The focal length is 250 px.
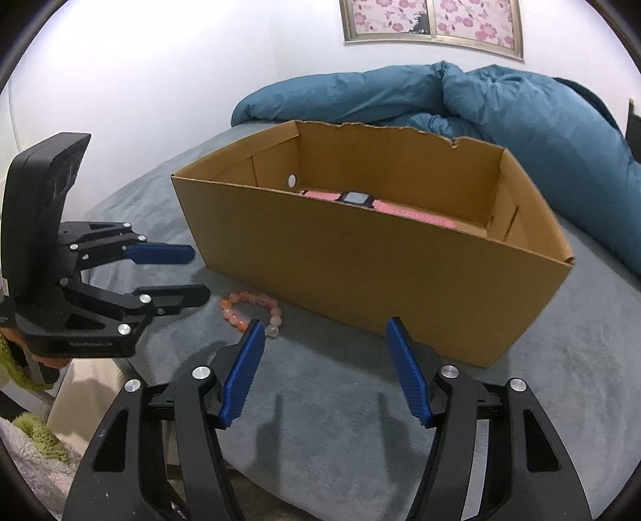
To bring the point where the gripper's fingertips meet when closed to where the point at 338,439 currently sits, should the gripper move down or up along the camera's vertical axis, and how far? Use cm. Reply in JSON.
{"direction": "down", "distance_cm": 7.1}

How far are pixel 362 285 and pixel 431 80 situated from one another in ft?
2.123

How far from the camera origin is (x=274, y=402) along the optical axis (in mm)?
144

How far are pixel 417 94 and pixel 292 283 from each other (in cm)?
63.0

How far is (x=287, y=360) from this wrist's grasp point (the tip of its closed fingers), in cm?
6.0

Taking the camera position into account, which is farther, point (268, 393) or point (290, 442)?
point (268, 393)

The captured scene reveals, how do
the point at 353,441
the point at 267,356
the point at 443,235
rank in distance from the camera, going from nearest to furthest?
the point at 443,235, the point at 353,441, the point at 267,356

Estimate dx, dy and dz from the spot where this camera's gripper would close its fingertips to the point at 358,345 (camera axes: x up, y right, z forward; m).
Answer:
(-0.024, 0.022, 0.046)

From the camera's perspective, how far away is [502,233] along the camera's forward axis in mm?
194

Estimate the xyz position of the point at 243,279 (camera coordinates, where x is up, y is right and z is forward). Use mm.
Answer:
(-15, -80, 225)

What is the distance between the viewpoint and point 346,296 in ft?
0.533

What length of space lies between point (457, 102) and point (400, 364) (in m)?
0.584

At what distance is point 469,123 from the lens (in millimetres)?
460

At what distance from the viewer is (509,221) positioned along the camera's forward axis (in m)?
0.174

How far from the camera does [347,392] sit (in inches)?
5.85

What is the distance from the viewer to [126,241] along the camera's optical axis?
0.143 m

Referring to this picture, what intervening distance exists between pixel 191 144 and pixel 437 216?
5.331 feet

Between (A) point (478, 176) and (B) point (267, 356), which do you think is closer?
(B) point (267, 356)

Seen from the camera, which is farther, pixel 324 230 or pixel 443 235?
pixel 324 230

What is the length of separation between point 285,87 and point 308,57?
134.7cm

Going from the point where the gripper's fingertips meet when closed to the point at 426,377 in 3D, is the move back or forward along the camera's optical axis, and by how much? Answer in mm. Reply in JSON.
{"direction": "back", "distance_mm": 56}

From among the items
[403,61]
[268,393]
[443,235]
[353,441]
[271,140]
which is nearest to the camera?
[443,235]

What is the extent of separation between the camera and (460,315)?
0.125 meters

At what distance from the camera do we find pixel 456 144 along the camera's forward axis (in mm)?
238

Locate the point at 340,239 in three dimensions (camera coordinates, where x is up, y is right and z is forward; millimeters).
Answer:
(13, 7, 130)

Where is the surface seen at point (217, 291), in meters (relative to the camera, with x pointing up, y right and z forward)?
(-0.026, -0.106, 0.221)

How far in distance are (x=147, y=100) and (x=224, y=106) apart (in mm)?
614
